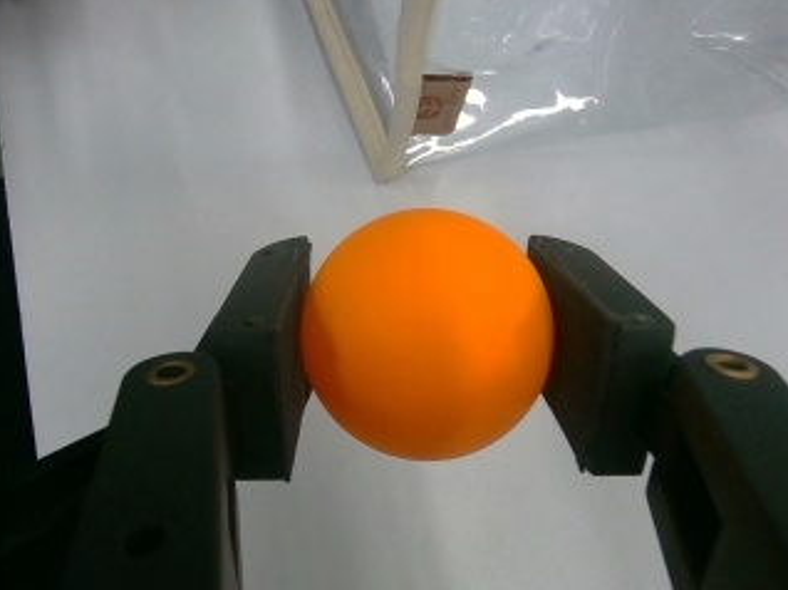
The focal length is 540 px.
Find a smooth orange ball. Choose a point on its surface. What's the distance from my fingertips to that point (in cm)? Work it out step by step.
Where the fingertips would meet: at (423, 323), depth ≈ 11.2 cm
Smooth orange ball: at (427, 318), depth ≈ 8.4 cm
Forward = object depth − fingertip depth = 8.4 − 11.2 = -2.8 cm
Right of the fingertips ≈ -0.2 cm
Down from the fingertips ≈ -0.2 cm
Distance = √(forward² + right² + down²) = √((-2.8)² + (-0.2)² + (-0.2)²) = 2.8 cm
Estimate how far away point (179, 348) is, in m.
0.221
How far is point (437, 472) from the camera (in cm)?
20.6
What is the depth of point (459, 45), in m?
0.245
